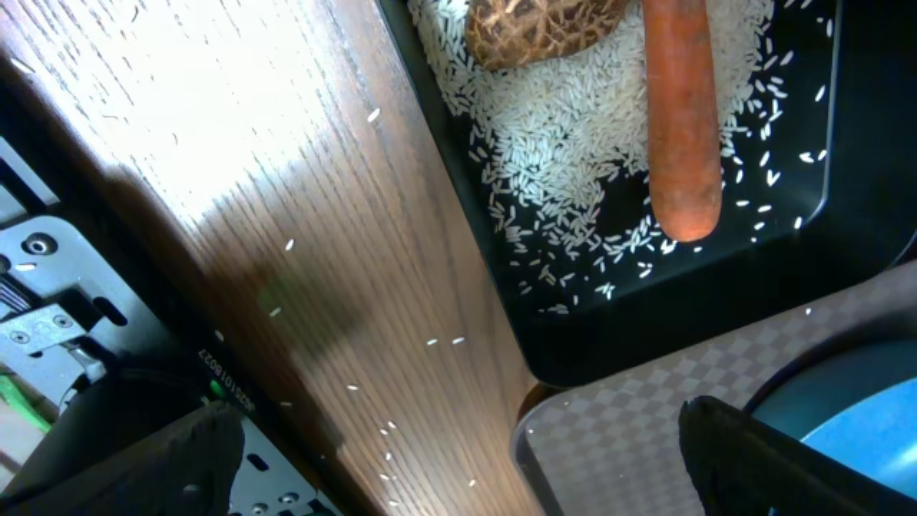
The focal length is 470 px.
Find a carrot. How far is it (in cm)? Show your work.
Pixel: (685, 192)
Edge pixels: (650, 121), (717, 118)
Apparent size = √((717 − 650)² + (121 − 118)²) = 67 px
Real size ≈ 2.5 cm
Depth = focal length × real size ÷ apparent size = 470 × 2.5 ÷ 67 = 17.5 cm
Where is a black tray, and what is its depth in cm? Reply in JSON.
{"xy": [711, 291], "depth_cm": 24.2}
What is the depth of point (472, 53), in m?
0.18
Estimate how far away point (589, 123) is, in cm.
19.9
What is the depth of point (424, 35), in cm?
17.4
